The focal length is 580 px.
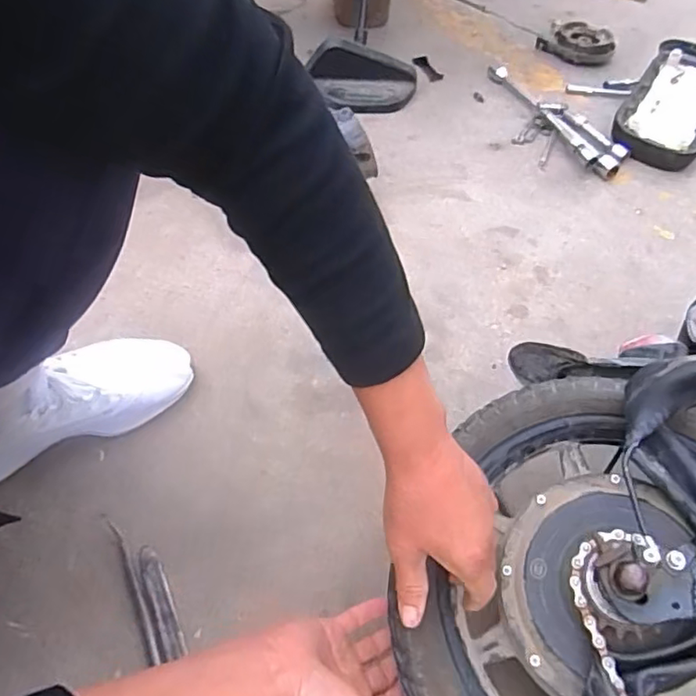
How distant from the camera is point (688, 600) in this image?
0.366 m

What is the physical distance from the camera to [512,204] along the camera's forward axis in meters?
0.854

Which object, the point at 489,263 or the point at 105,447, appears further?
the point at 489,263

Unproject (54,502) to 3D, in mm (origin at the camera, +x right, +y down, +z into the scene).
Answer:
(-285, 149, 590)

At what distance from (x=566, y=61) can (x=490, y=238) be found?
1.812 feet

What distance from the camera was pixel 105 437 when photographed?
0.624m

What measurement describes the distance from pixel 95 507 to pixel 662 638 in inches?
19.73

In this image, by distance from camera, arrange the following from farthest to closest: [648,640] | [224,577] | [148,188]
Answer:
1. [148,188]
2. [224,577]
3. [648,640]

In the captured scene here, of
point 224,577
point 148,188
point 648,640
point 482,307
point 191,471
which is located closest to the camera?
point 648,640

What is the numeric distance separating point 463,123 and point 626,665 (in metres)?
0.851

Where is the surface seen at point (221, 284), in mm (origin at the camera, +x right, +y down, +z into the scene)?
(-161, -83, 750)

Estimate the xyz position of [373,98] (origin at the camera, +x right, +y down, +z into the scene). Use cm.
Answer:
(4.5, -43.8, 99.2)

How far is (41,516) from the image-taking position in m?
0.583

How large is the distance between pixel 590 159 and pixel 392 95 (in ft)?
1.174

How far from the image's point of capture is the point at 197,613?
533mm

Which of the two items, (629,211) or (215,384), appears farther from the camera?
(629,211)

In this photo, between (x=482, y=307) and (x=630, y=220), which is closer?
(x=482, y=307)

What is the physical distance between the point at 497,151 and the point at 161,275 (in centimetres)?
57.0

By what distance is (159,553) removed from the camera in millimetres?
564

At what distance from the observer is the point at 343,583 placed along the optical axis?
552mm

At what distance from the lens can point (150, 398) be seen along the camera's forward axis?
2.020ft

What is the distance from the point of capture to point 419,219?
836mm

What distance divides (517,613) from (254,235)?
0.335 metres
